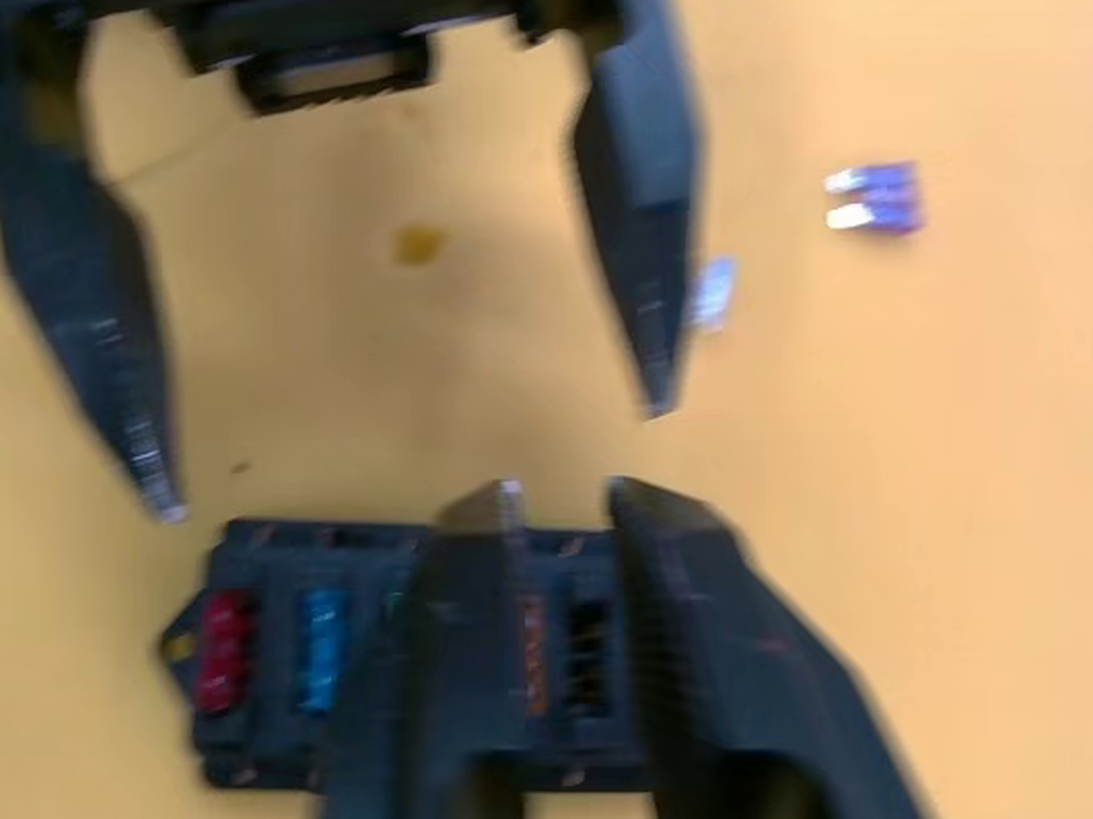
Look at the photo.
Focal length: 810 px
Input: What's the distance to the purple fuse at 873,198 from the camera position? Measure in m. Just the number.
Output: 0.204
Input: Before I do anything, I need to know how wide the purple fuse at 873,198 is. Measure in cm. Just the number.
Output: 2.2
